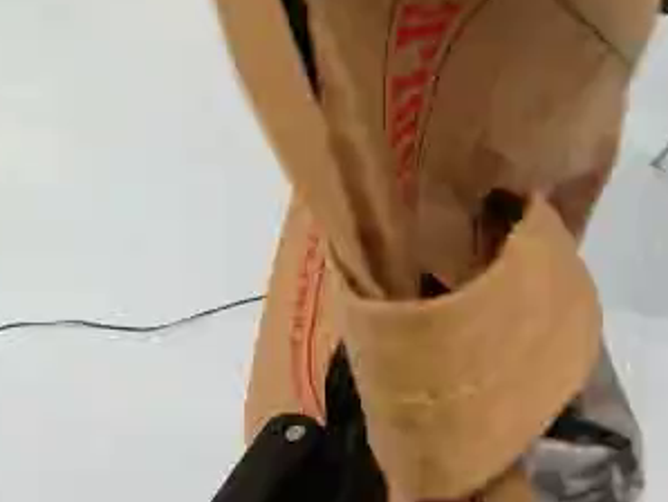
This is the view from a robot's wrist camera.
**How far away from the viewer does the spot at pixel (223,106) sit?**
roughly 1.52 meters

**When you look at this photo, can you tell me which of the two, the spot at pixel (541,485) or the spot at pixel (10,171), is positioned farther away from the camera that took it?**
the spot at pixel (10,171)

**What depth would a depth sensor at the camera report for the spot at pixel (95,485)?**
roughly 0.98 meters

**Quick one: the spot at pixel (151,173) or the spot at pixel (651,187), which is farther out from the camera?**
the spot at pixel (151,173)

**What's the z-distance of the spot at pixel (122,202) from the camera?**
roughly 1.34 meters

